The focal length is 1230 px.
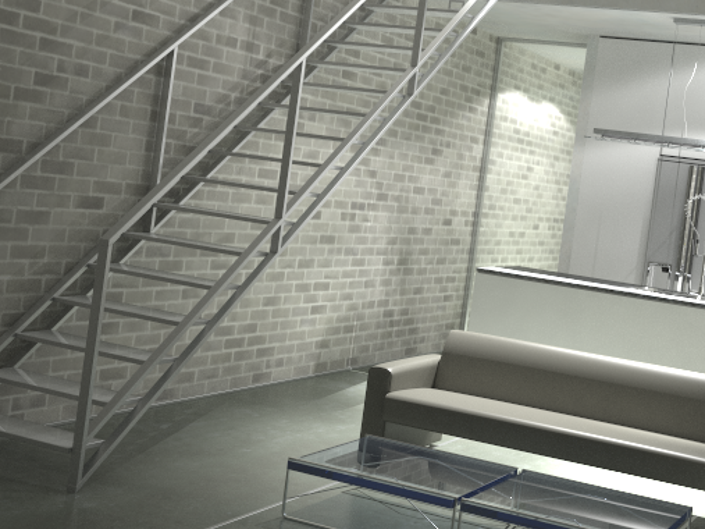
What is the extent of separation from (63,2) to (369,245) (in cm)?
399

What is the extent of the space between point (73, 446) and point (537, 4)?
17.2 ft

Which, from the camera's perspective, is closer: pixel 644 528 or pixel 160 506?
pixel 644 528

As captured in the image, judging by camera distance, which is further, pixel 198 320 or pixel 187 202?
pixel 187 202

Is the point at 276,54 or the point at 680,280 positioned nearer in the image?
the point at 276,54

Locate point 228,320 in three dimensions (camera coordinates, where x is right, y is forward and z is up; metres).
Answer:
(-0.80, 8.21, -0.36)

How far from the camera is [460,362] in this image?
23.5 ft

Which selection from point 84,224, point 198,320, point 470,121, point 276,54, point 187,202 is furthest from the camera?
point 470,121

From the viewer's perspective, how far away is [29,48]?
624 cm

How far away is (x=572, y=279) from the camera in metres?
8.99

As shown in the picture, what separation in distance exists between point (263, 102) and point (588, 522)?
12.8ft

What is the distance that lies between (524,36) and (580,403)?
534 centimetres

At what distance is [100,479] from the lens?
5.91 meters

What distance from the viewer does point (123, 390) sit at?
5.87 m

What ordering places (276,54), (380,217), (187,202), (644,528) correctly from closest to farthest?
1. (644,528)
2. (187,202)
3. (276,54)
4. (380,217)

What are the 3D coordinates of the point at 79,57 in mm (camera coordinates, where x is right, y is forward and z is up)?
(-1420, 6562, 1084)

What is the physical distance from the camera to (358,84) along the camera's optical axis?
9.26 metres

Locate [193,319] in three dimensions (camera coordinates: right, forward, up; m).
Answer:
(-0.78, 6.22, -0.27)

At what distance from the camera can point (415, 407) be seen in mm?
6547

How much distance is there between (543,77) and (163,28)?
5.12m

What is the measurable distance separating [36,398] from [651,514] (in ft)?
10.7

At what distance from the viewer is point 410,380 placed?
6.92 m

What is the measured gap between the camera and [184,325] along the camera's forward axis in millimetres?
6189
